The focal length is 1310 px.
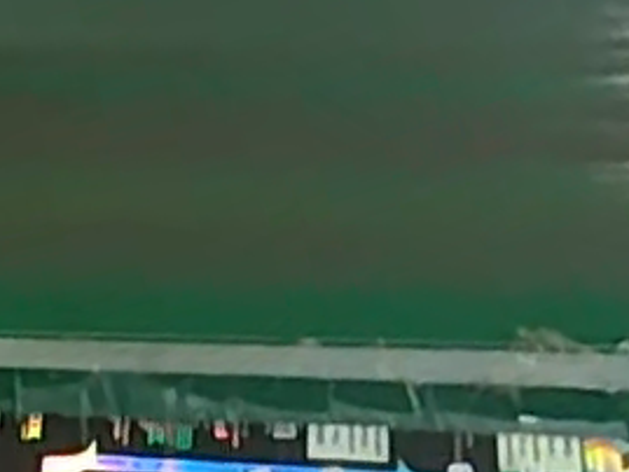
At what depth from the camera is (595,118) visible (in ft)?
2.471

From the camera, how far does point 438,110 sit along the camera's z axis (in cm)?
77.0

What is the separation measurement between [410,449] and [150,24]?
34.9 centimetres

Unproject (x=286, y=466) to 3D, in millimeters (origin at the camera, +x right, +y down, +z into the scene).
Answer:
(-12, 97, 546)

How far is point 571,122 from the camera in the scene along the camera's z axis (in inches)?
29.79

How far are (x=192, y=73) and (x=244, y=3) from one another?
51 millimetres

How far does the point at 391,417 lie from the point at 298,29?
0.300m

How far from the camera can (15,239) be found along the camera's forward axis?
795mm

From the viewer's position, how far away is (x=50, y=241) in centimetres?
79.2

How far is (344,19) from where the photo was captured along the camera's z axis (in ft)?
2.576

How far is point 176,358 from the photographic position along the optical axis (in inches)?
22.86

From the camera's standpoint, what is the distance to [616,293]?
2.371 ft

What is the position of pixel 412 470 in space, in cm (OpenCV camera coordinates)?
(4.1, 9.9, 55.3)

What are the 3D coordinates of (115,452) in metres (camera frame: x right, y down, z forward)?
(-0.085, 0.093, 0.551)

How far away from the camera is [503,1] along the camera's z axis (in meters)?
0.771
